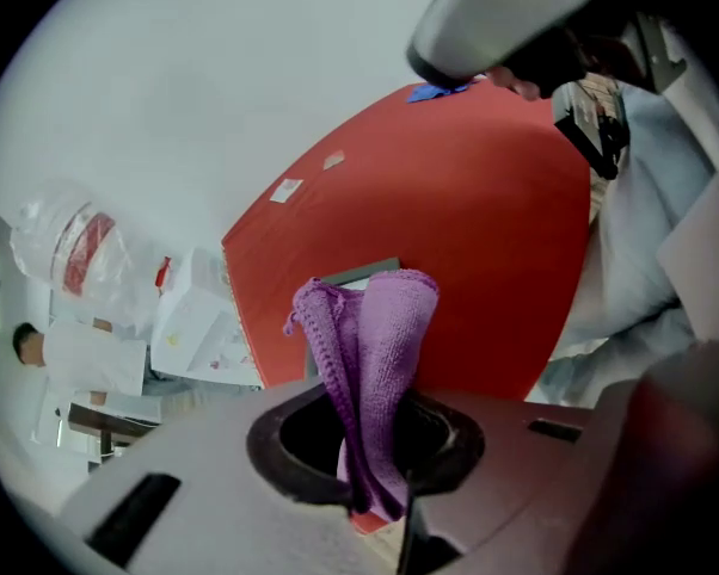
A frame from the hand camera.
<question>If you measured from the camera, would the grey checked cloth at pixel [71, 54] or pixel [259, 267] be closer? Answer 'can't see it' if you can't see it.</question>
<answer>can't see it</answer>
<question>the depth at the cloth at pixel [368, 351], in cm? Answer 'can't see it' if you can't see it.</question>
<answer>roughly 7.7 centimeters</answer>
